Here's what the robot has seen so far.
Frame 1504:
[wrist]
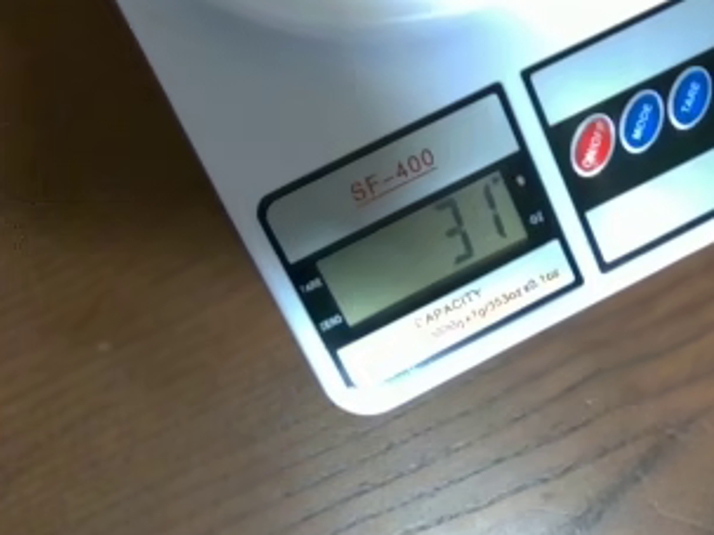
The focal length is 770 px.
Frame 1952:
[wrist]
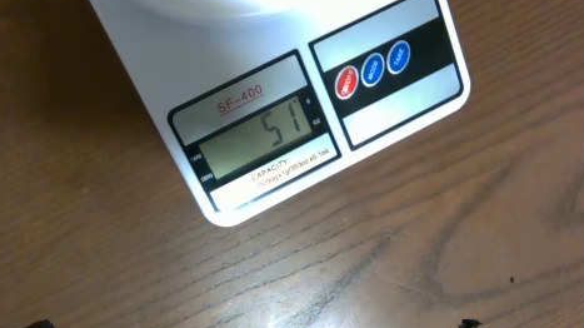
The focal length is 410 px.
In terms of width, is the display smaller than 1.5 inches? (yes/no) yes
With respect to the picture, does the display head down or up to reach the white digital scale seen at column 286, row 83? up
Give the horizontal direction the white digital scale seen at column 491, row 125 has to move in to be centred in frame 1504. left
